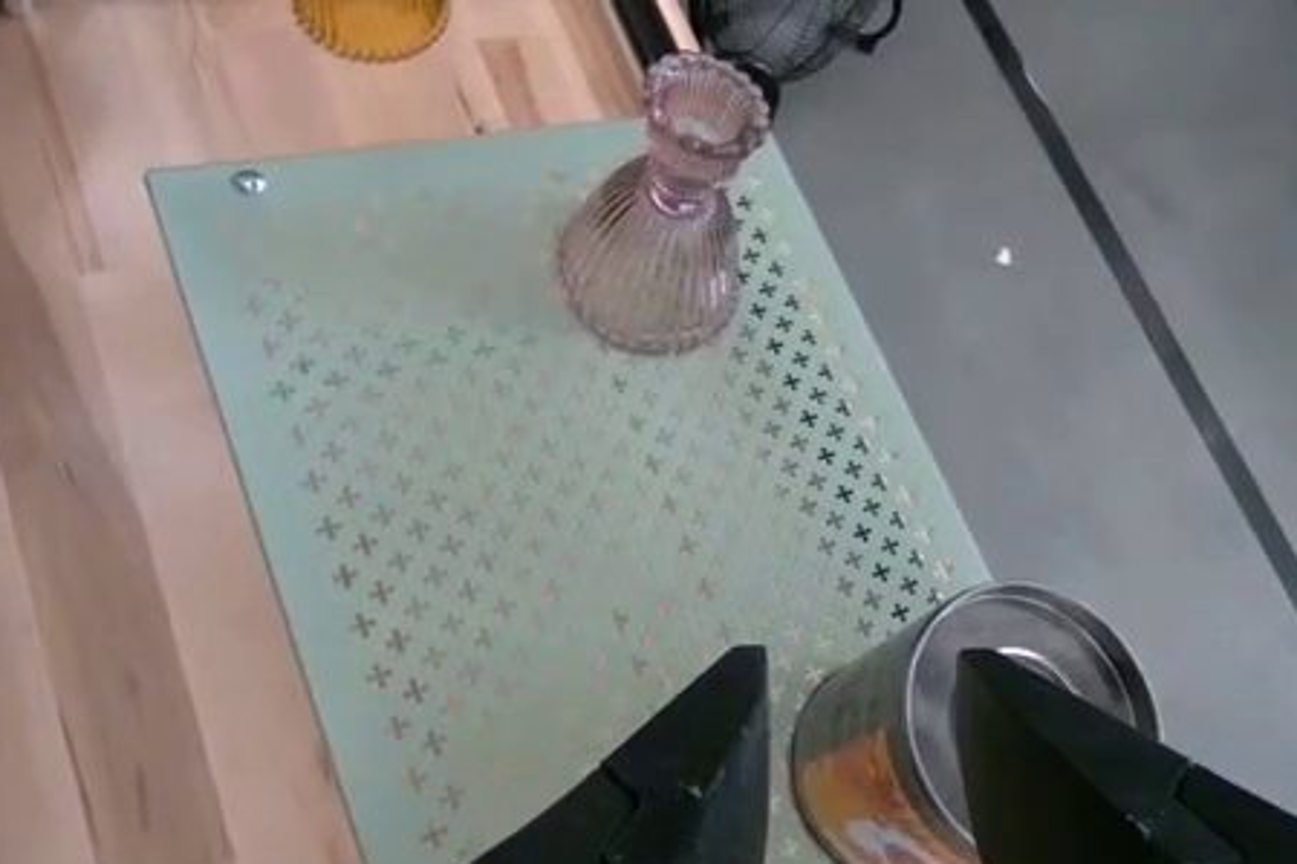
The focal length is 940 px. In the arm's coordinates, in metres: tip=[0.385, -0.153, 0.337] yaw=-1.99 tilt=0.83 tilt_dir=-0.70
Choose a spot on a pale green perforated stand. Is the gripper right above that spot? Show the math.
Pale green perforated stand: pixel (561, 515)
Going straight down, the gripper lands at: (637, 844)
Offset right in the picture ≈ -0.033 m
Offset up in the picture ≈ 0.101 m
Picture right, in the arm's axes = (cos(yaw), sin(yaw)) = (cos(-1.99), sin(-1.99)) = (-0.407, -0.913)
Picture up, in the arm's axes = (-sin(yaw), cos(yaw)) = (0.913, -0.407)
Move = offset right × picture right + offset up × picture up = -0.033 × (-0.407, -0.913) + 0.101 × (0.913, -0.407) = (0.106, -0.011) m
Target = tip + move = (0.385, -0.153) + (0.106, -0.011) = (0.491, -0.164) m
Distance to move = √(0.106² + (-0.011)²) = 0.107 m
Lined up (within 0.02 m)? 0.107 ≥ 0.02, so no
